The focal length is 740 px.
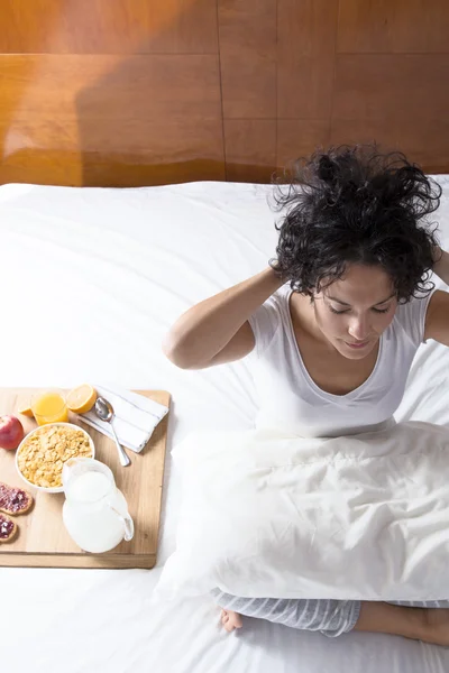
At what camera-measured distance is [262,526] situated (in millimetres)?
1136

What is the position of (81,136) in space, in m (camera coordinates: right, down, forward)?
(-0.40, -0.56, 2.05)

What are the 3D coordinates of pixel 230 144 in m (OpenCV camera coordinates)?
(0.02, -0.53, 2.05)

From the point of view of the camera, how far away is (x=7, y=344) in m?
1.67

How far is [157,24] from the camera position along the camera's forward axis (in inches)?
72.5

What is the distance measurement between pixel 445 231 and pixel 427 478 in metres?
0.83

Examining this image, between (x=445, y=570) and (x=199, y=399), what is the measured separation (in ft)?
2.02

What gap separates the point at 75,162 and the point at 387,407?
129 cm

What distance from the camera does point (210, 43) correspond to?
6.14 ft

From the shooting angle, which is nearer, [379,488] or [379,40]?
[379,488]

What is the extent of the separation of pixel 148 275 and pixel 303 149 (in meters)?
0.61

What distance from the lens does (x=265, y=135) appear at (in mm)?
2029

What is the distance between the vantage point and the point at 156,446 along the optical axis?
4.59 feet

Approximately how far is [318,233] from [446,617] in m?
0.67

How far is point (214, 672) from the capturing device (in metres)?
1.17

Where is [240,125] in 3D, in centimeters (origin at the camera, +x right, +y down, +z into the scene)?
(4, -58, 201)

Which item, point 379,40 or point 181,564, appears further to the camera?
point 379,40

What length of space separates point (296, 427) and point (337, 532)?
19cm

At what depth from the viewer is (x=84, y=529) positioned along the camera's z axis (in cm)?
121

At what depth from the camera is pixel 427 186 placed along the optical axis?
1028 millimetres

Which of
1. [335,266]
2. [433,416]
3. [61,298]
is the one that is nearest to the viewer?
[335,266]

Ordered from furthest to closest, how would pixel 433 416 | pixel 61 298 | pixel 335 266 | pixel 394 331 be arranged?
1. pixel 61 298
2. pixel 433 416
3. pixel 394 331
4. pixel 335 266

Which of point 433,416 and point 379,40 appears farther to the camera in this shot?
point 379,40
